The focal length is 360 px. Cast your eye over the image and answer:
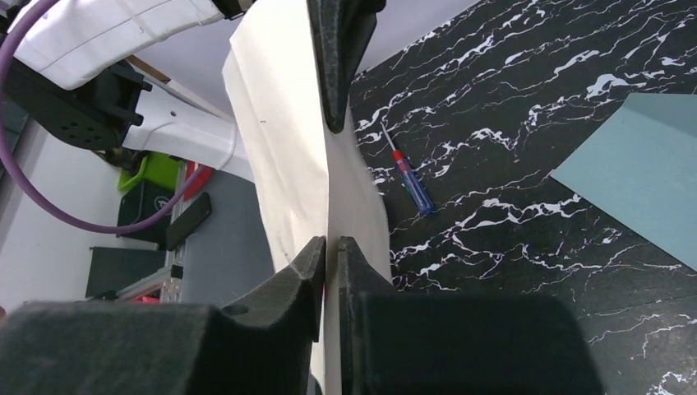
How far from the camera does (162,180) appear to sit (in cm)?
232.6

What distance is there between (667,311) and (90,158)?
9.410 ft

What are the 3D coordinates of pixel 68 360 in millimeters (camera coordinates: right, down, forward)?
(-24, 14, 30)

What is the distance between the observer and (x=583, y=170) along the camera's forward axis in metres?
0.408

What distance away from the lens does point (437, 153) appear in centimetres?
53.5

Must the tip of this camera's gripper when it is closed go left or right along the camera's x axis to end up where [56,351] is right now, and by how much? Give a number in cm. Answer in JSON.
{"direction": "left", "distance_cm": 1.7}

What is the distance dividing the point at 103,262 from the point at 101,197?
1.605ft

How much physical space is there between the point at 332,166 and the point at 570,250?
0.362 meters

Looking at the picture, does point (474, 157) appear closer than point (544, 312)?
No

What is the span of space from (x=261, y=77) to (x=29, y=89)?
277mm

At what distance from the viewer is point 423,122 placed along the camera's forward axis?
57.2 cm

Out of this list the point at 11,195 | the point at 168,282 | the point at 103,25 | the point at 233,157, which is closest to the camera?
the point at 103,25

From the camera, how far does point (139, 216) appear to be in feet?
7.080

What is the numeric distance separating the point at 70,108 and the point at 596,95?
57.2 cm

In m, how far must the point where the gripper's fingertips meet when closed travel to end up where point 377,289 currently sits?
0.064

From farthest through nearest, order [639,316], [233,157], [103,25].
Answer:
[233,157] → [639,316] → [103,25]

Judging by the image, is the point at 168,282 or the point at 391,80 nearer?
the point at 391,80

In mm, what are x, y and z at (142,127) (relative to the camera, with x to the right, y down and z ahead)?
(-220, -78, 377)

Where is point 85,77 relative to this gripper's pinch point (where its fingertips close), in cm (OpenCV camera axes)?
(-22.6, -12.7, 16.2)

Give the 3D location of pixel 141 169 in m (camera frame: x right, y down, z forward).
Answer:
(-1.324, -0.205, 2.261)

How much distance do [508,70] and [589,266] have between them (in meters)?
0.296

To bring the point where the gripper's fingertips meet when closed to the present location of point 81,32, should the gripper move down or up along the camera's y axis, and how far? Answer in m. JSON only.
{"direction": "up", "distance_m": 0.151}

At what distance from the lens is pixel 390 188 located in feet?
1.853

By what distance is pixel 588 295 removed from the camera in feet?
1.201

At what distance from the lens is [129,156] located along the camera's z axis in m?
2.334

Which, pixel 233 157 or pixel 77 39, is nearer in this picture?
pixel 77 39

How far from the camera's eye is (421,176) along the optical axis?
53.8cm
